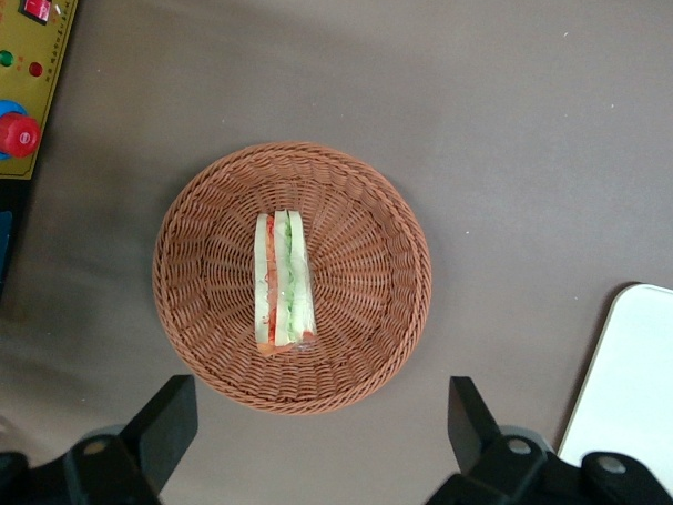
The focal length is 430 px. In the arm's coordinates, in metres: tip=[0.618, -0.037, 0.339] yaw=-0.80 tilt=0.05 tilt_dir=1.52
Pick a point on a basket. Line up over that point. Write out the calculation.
Basket: at (368, 252)
Going straight down, the gripper lands at: (354, 252)
Error right in the picture ≈ 0.016 m
Error up in the picture ≈ 0.000 m
Picture right, in the arm's axes = (cos(yaw), sin(yaw)) = (cos(-0.80), sin(-0.80)) = (0.697, -0.717)
Picture up, in the arm's axes = (-sin(yaw), cos(yaw)) = (0.717, 0.697)
Move = error right * picture right + error up * picture up = 0.016 * (0.697, -0.717) + 0.000 * (0.717, 0.697) = (0.011, -0.011) m
Goal = tip + move = (0.618, -0.037) + (0.011, -0.011) = (0.629, -0.048) m
Distance to move = sqrt(0.011^2 + (-0.011)^2) = 0.016 m
Lined up to begin with (within 0.02 m)? 0.016 < 0.02, so yes
